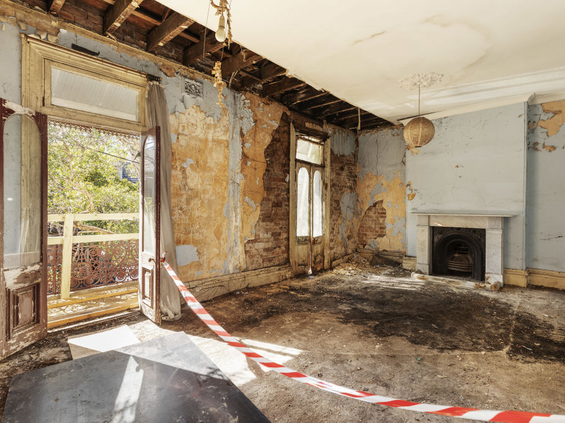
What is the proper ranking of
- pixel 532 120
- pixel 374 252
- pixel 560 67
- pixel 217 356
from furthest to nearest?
pixel 374 252 → pixel 532 120 → pixel 560 67 → pixel 217 356

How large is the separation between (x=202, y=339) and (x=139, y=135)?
2.54 metres

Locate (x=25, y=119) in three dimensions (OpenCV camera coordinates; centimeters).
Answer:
(-247, -89, 276)

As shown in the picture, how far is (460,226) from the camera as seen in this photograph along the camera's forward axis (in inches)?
209

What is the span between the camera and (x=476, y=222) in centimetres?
514

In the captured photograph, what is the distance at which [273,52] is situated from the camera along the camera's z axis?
352cm

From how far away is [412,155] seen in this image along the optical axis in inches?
238

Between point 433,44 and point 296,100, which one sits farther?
point 296,100

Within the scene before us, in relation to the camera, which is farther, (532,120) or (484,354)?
(532,120)

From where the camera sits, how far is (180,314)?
353 centimetres

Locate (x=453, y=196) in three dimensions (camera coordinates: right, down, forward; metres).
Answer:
(3.20, -0.28, 5.54)

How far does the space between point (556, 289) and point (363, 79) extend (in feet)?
15.1

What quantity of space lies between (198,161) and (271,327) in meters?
2.38

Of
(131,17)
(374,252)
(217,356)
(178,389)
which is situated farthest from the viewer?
(374,252)

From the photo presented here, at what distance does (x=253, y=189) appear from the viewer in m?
4.84

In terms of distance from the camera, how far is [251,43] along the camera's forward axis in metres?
3.32

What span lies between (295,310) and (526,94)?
4.97m

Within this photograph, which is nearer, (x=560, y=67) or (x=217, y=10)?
(x=217, y=10)

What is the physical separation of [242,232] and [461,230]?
3976mm

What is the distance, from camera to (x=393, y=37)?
3.19 m

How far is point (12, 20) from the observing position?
8.75ft

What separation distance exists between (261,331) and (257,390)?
40.4 inches

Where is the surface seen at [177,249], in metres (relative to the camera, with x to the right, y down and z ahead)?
(-1.39, 0.50, 3.80)
